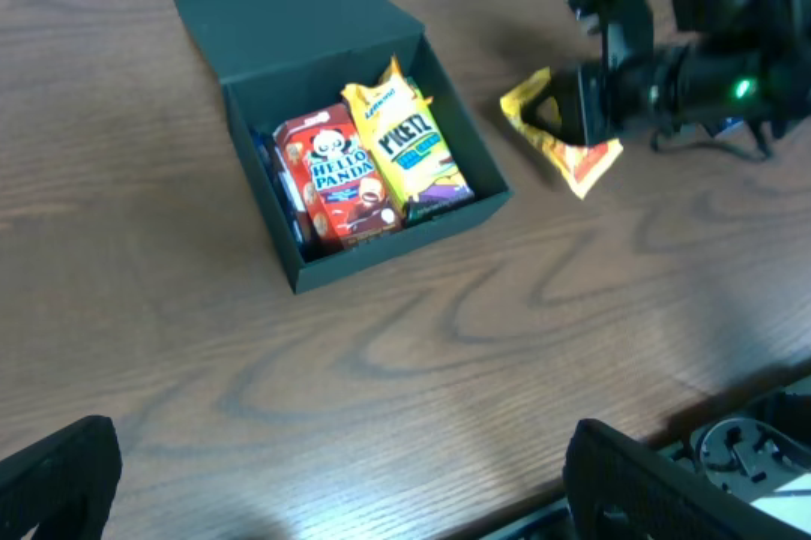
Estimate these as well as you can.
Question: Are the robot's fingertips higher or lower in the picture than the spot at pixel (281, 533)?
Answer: In the picture, the robot's fingertips appear higher than the spot at pixel (281, 533).

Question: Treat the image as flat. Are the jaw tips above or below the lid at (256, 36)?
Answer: The jaw tips appear below the lid at (256, 36) in the image.

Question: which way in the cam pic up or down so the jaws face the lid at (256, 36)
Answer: Camera frame says up.

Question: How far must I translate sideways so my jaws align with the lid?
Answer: For the lid: 7.7 cm to the left.

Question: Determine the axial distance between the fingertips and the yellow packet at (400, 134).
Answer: 40.8 cm forward.

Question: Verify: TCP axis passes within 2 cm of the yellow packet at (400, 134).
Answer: No

